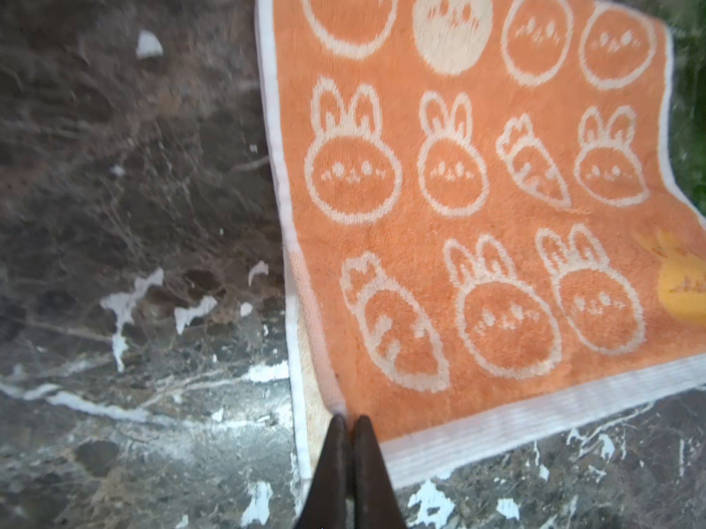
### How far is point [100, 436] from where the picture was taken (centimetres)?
approx. 13.2 centimetres

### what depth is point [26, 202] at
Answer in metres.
approx. 0.116 metres

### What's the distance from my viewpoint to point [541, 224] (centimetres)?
approx. 17.3 centimetres

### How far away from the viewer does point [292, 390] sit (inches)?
approx. 6.3 inches

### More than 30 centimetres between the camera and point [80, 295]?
no

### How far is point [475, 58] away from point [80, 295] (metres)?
approx. 0.223 metres

